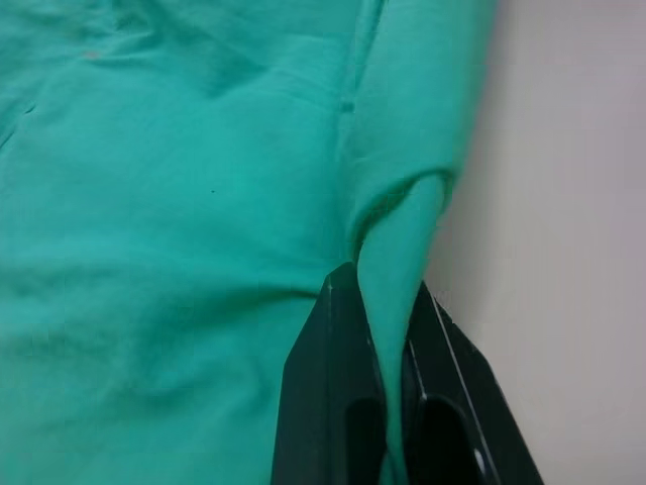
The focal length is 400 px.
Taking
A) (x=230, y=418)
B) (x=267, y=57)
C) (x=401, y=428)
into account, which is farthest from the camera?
(x=267, y=57)

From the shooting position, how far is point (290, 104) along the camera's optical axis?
11.2 cm

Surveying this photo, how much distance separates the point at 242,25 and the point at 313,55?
0.03 meters

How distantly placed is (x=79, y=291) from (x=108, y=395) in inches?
1.08

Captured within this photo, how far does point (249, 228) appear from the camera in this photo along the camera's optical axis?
0.10 m

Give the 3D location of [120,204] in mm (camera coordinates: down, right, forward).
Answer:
(-10, -57, 112)

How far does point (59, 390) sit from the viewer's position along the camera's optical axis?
3.66 inches

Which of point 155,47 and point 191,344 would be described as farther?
point 155,47

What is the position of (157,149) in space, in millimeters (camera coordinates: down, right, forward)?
(-27, -48, 118)

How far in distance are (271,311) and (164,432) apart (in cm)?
3.5

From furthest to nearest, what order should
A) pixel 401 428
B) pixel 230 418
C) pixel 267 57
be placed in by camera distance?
pixel 267 57
pixel 230 418
pixel 401 428

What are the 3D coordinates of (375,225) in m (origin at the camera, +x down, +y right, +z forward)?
(-0.003, 0.010, 0.071)

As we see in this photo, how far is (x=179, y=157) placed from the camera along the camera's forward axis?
0.11 meters

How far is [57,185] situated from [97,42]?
0.06m

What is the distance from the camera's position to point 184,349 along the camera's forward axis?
0.298ft

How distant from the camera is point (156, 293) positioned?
94 millimetres

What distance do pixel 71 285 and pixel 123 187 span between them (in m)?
0.03

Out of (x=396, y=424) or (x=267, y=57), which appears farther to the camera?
(x=267, y=57)

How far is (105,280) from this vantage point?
9.9cm

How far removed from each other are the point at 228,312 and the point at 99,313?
0.03 m

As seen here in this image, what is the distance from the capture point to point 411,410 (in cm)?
5.8

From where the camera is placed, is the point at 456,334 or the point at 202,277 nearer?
the point at 456,334

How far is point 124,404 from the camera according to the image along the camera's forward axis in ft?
0.29
